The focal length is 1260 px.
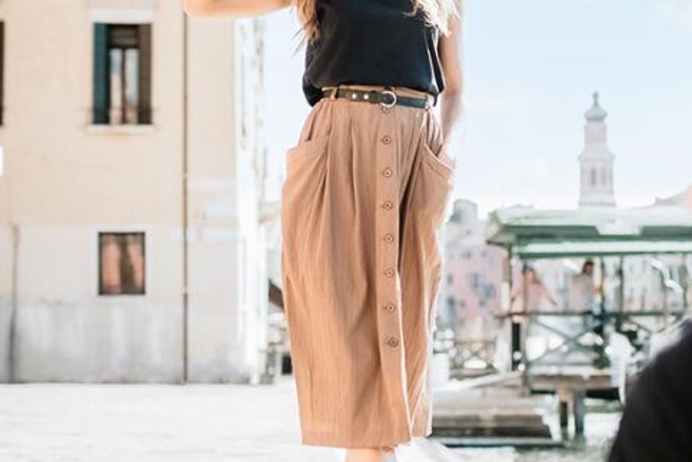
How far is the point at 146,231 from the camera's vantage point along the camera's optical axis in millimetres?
22087

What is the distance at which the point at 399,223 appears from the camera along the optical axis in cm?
270

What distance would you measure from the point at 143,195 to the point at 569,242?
8.02 m

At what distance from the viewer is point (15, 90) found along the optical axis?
22177 millimetres

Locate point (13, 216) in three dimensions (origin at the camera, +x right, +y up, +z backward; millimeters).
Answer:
(-5556, 229, -21854)

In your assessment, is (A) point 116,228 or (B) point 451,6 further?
(A) point 116,228

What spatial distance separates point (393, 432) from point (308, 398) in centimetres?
20

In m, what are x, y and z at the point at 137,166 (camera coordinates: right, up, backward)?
(-3.55, 1.10, -22.18)

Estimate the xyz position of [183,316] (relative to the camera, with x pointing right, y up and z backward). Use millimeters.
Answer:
(-2740, -1465, -21776)

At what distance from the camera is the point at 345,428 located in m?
2.61

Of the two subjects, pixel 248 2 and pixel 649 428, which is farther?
pixel 248 2

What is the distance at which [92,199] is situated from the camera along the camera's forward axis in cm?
2205

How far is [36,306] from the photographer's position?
2155cm

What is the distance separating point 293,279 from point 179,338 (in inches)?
758

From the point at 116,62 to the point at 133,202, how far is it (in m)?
2.51

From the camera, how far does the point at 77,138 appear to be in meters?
22.1

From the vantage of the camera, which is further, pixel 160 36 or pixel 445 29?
pixel 160 36

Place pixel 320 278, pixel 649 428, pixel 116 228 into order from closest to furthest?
pixel 649 428
pixel 320 278
pixel 116 228

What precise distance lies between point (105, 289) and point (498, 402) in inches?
381

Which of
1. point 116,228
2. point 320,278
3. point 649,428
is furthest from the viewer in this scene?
point 116,228

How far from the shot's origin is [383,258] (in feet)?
8.71

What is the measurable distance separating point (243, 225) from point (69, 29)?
15.0ft

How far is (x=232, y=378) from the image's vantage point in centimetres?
2182
